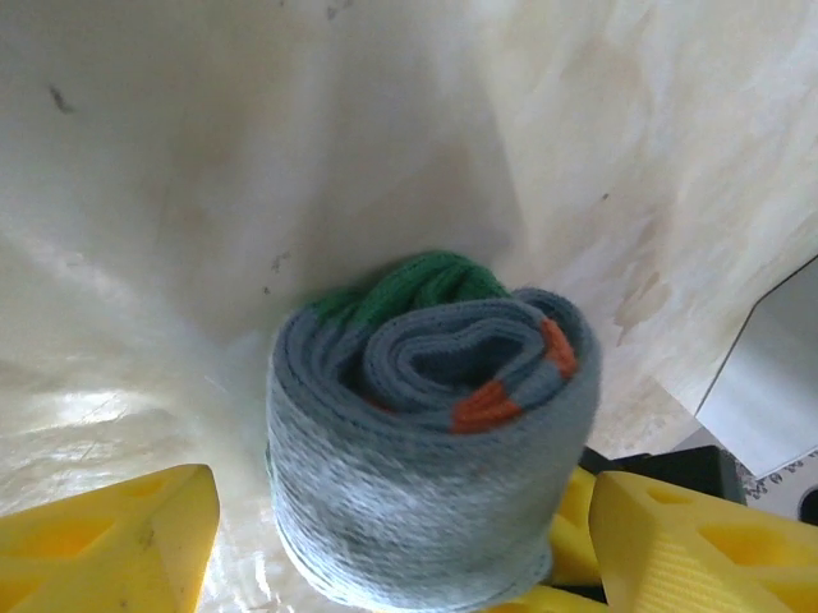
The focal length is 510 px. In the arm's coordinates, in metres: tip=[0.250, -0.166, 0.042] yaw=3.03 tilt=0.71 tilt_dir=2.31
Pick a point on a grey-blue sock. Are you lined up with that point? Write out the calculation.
Grey-blue sock: at (428, 484)
Where the gripper would land if lowered vertically: (329, 375)
Gap right in the picture ≈ 0.000 m
Gap up in the picture ≈ 0.022 m (measured in the arm's xy plane; from this camera angle, the point appears below the landing spot)
Picture right, in the arm's axes = (cos(yaw), sin(yaw)) = (cos(3.03), sin(3.03)) = (-0.994, 0.111)
Picture up, in the arm's axes = (-sin(yaw), cos(yaw)) = (-0.111, -0.994)
Move = gap right · picture right + gap up · picture up = 0.000 · (-0.994, 0.111) + 0.022 · (-0.111, -0.994) = (-0.002, -0.022) m
Goal = tip + move = (0.250, -0.166) + (-0.002, -0.022) = (0.248, -0.188) m
Distance to move = √((-0.002)² + (-0.022)²) = 0.022 m
Lined up (within 0.02 m)? 0.022 ≥ 0.02, so no
